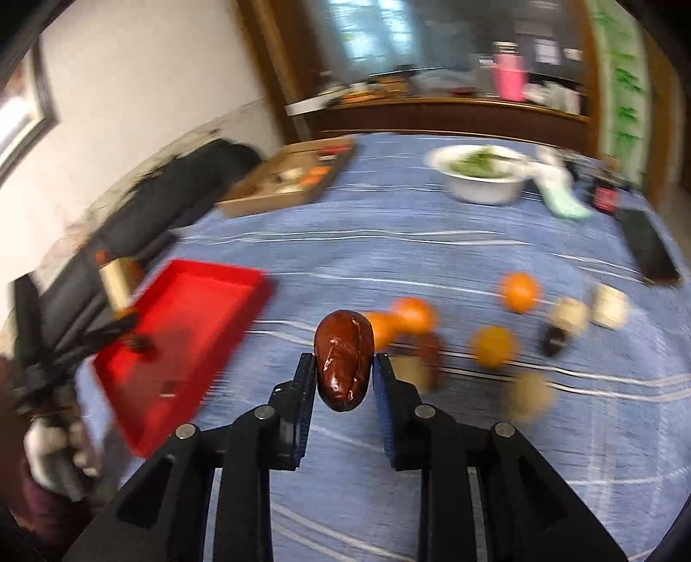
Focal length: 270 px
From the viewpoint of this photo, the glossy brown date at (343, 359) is 4 inches away.
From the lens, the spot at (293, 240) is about 14 inches away.
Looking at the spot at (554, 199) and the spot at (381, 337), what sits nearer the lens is the spot at (381, 337).
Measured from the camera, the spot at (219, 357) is 9 inches away.
